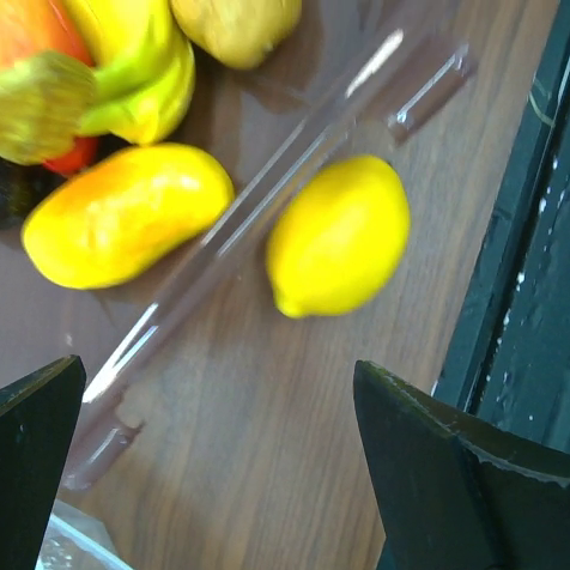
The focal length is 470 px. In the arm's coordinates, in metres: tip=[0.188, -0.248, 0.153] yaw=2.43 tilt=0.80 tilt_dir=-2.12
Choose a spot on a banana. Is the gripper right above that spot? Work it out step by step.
Banana: at (143, 116)
Going straight down, the gripper lands at: (263, 318)
Offset right in the picture ≈ -0.051 m
Offset up in the picture ≈ 0.102 m
Picture right, in the arm's axes = (cos(yaw), sin(yaw)) = (cos(2.43), sin(2.43)) = (-0.757, 0.653)
Picture up, in the arm's axes = (-sin(yaw), cos(yaw)) = (-0.653, -0.757)
Move = offset right × picture right + offset up × picture up = -0.051 × (-0.757, 0.653) + 0.102 × (-0.653, -0.757) = (-0.028, -0.111) m
Goal = tip + move = (0.188, -0.248) + (-0.028, -0.111) = (0.160, -0.359) m
Length of the move = √((-0.028)² + (-0.111)²) = 0.114 m
Lined up (within 0.02 m)? 0.114 ≥ 0.02, so no
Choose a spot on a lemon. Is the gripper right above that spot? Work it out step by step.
Lemon: at (337, 242)
Going straight down, the gripper lands at: (263, 318)
Offset right in the picture ≈ 0.040 m
Offset up in the picture ≈ 0.042 m
Picture right, in the arm's axes = (cos(yaw), sin(yaw)) = (cos(2.43), sin(2.43)) = (-0.757, 0.653)
Picture up, in the arm's axes = (-sin(yaw), cos(yaw)) = (-0.653, -0.757)
Move = offset right × picture right + offset up × picture up = 0.040 × (-0.757, 0.653) + 0.042 × (-0.653, -0.757) = (-0.058, -0.006) m
Goal = tip + move = (0.188, -0.248) + (-0.058, -0.006) = (0.130, -0.254) m
Length of the move = √((-0.058)² + (-0.006)²) = 0.058 m
Lined up (within 0.02 m)? 0.058 ≥ 0.02, so no
